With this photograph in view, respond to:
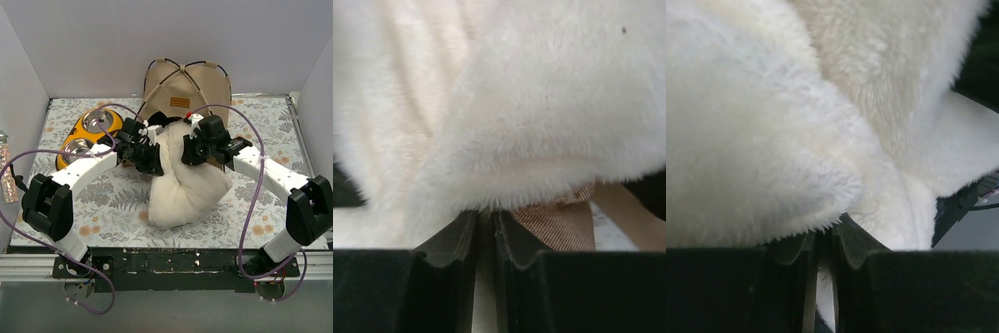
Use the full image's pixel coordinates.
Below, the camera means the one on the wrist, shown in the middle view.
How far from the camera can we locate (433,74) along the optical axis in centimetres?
16.6

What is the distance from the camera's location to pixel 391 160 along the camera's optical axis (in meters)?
0.161

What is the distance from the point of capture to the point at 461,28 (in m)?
0.166

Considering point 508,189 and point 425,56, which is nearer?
point 508,189

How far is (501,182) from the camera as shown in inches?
4.81

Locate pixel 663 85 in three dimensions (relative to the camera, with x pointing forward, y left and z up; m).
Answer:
(0.121, -0.071, 0.036)

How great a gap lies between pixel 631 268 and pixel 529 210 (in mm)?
93

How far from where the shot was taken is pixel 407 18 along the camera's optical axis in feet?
0.563

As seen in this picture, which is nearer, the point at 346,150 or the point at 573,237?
the point at 573,237

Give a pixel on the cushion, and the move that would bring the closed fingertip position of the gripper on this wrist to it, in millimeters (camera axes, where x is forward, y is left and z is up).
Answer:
(528, 103), offset (-25, -21, 49)

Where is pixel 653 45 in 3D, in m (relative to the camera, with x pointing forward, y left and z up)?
(0.122, -0.068, 0.053)

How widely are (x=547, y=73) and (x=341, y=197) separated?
0.133m

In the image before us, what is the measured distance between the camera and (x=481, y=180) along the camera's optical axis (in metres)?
0.122

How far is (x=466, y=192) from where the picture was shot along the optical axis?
0.122 meters

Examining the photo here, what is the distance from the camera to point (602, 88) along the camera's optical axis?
122 millimetres

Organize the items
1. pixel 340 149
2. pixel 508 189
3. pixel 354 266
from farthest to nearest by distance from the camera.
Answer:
1. pixel 340 149
2. pixel 508 189
3. pixel 354 266

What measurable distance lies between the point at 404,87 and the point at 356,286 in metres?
0.156

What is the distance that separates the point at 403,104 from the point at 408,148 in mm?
28
